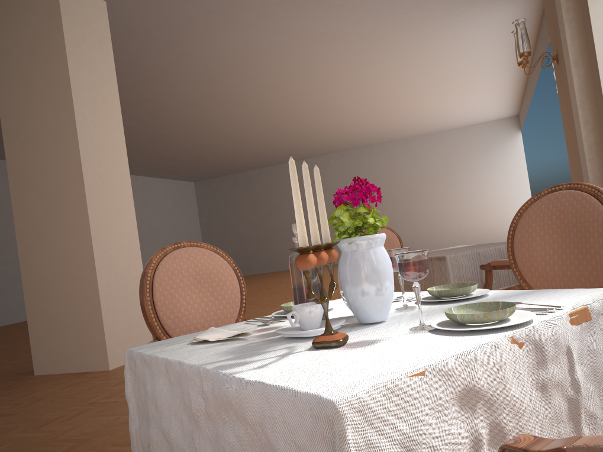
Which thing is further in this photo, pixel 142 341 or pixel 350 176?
pixel 350 176

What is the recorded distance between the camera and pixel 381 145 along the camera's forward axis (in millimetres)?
18528

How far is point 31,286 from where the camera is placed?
496cm

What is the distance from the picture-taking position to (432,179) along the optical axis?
58.9ft

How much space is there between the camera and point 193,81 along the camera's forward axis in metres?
9.34

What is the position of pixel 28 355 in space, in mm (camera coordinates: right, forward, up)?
(-3367, 6459, -1596)

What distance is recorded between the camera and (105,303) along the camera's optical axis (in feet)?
15.6

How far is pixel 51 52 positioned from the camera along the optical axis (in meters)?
4.82

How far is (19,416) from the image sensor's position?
347cm

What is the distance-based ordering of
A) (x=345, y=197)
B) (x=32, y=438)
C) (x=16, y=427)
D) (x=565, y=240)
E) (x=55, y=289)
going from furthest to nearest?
(x=55, y=289)
(x=16, y=427)
(x=32, y=438)
(x=565, y=240)
(x=345, y=197)

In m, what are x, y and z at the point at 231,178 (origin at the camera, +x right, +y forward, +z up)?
(-2.74, 20.60, 1.84)

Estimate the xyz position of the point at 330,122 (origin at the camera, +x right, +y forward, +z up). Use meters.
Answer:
(0.77, 14.05, 2.77)

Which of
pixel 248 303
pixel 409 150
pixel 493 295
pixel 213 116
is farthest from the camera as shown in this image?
pixel 409 150

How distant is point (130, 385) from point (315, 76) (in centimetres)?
944

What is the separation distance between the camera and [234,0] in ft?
21.6

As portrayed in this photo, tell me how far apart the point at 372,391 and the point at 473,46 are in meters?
10.1

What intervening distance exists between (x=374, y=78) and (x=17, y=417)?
29.8 ft

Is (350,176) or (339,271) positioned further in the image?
(350,176)

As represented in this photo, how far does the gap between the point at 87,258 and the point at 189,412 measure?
164 inches

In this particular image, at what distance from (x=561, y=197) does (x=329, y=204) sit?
1757 centimetres

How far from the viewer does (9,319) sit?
12.4 meters

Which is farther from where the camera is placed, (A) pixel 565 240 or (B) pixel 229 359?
(A) pixel 565 240

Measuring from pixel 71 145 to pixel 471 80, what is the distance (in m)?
9.66
